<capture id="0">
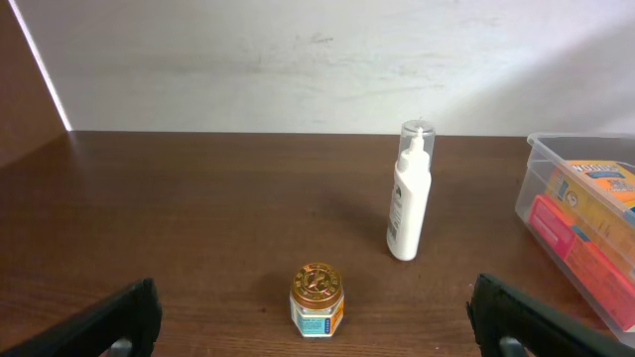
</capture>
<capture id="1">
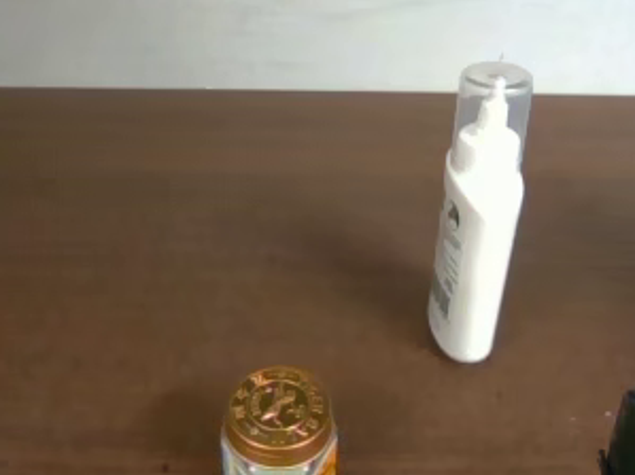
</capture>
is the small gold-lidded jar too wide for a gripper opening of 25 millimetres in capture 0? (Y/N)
Y
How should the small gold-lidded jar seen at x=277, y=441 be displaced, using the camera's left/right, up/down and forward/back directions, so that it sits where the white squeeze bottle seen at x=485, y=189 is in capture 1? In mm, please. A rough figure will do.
88 millimetres right; 91 millimetres up; 48 millimetres forward
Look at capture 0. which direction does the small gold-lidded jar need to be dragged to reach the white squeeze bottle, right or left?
Right
